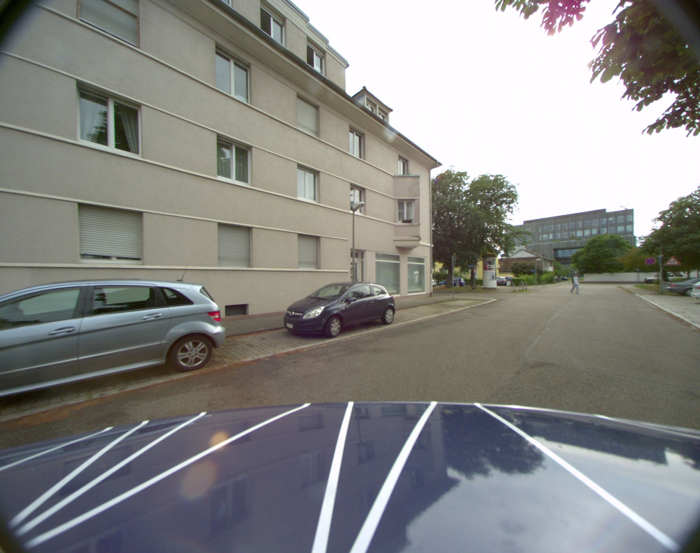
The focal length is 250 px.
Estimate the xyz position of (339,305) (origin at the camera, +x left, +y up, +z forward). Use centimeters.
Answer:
(33, -71, 677)

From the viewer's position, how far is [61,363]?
319 centimetres

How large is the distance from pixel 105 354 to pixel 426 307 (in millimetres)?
12446

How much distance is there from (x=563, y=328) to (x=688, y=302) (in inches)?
602

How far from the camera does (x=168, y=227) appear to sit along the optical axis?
7.24 meters

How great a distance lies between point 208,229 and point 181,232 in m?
0.76

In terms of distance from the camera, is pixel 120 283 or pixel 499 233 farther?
pixel 499 233

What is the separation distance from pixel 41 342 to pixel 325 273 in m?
8.77

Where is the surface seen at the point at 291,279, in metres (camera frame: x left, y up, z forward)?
(2.47, 0.01, 10.13)

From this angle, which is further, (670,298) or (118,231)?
(670,298)

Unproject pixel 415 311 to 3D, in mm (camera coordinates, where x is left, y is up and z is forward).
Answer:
(-3084, -1574, 11876)

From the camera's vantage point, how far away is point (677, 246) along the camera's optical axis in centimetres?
1962

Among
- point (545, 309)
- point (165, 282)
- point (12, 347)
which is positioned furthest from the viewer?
point (545, 309)

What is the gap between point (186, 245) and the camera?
755 cm

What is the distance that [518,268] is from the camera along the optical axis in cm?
4780

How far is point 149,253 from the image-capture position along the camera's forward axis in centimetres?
695

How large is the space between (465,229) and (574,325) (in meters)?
18.1

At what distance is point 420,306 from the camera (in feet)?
44.8

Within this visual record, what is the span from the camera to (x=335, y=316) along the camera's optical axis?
6.57 metres

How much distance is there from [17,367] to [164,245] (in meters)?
4.88

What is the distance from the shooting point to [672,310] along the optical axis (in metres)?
12.4

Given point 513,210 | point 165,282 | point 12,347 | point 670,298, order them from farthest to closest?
point 513,210, point 670,298, point 165,282, point 12,347
